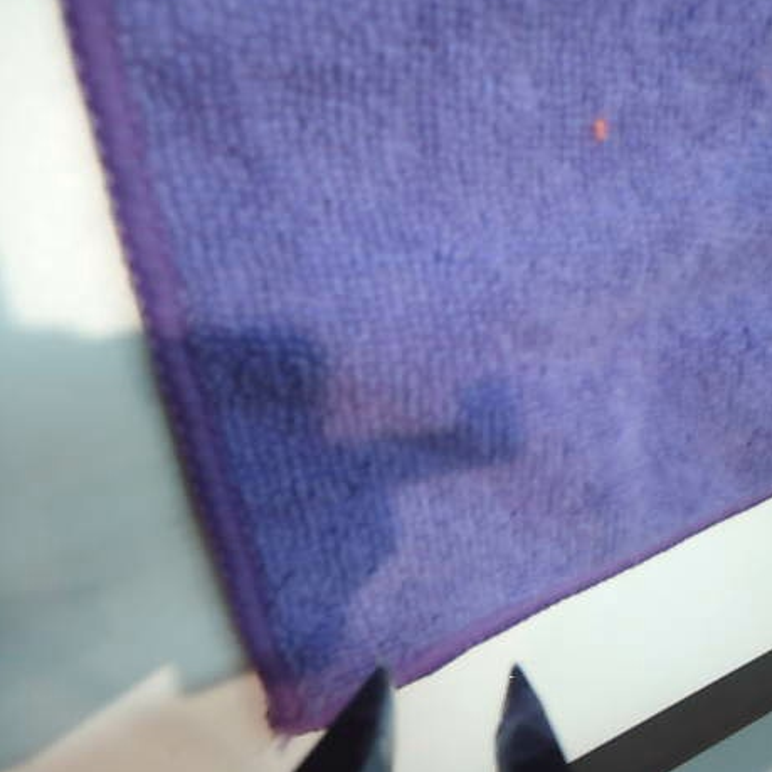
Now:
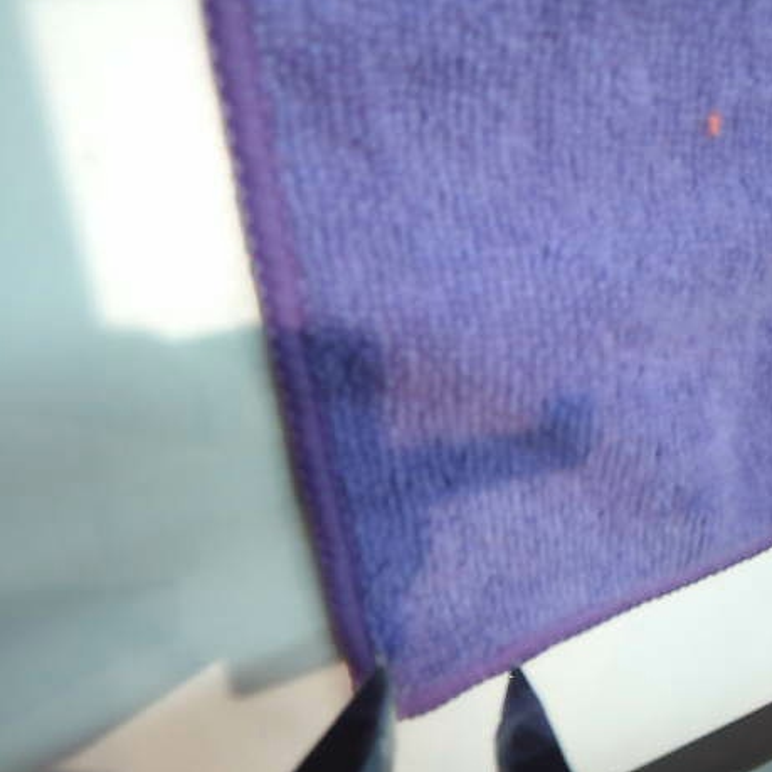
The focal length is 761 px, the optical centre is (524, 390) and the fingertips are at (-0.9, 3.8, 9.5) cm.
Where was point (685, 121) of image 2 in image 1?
[571, 126]
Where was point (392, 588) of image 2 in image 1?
[300, 599]
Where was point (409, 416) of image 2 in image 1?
[306, 424]
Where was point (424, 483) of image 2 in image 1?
[327, 491]
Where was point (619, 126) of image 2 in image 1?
[506, 132]
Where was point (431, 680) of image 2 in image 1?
[345, 689]
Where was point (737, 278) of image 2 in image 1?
[631, 278]
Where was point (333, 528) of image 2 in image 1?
[233, 541]
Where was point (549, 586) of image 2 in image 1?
[464, 588]
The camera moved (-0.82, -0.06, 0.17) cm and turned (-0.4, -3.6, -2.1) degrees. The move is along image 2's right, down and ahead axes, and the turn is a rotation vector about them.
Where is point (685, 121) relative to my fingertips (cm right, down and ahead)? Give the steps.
Match in image 1: (571, 126)
Lens distortion: small
With the camera's turn undone = (571, 126) rotated by (0.4, 3.6, 2.1) degrees = (629, 121)
Disparity in x = 629 - 685 = -56 px
Pixels from centre = 629 - 524 = 105 px
Depth = (focal length · move right - pixels from centre · move ahead) / disparity = (761 · (-0.82) - 105 · 0.17) / (-56) = (-624.02 - 17.85) / (-56) = -641.87 / (-56) = 11.5 cm
Right of the camera = (x - centre x) · depth / focal length = (685 - 524) · 11.5 / 761 = 2.4 cm
Down from the camera = (y - centre y) · depth / focal length = (121 - 390) · 11.5 / 761 = -4.1 cm
From the fingertips = (right, down, depth) - fingertips = (2.4, -4.1, 11.5) - (-0.9, 3.8, 9.5) = (3.3, -7.9, 2.0) cm
If I closed now, would that point be between the fingertips? no
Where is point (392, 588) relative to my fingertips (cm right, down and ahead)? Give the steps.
Match in image 1: (300, 599)
Lens distortion: small
With the camera's turn undone = (300, 599) rotated by (0.4, 3.6, 2.1) degrees = (344, 583)
Disparity in x = 344 - 392 = -48 px
Pixels from centre = 344 - 524 = -180 px
Depth = (focal length · move right - pixels from centre · move ahead) / disparity = (761 · (-0.82) - (-180) · 0.17) / (-48) = (-624.02 - (-30.6)) / (-48) = -593.42 / (-48) = 12.4 cm
Right of the camera = (x - centre x) · depth / focal length = (392 - 524) · 12.4 / 761 = -2.2 cm
Down from the camera = (y - centre y) · depth / focal length = (588 - 390) · 12.4 / 761 = 3.2 cm
From the fingertips = (right, down, depth) - fingertips = (-2.2, 3.2, 12.4) - (-0.9, 3.8, 9.5) = (-1.3, -0.6, 2.9) cm
If I closed now, would that point be between the fingertips? no
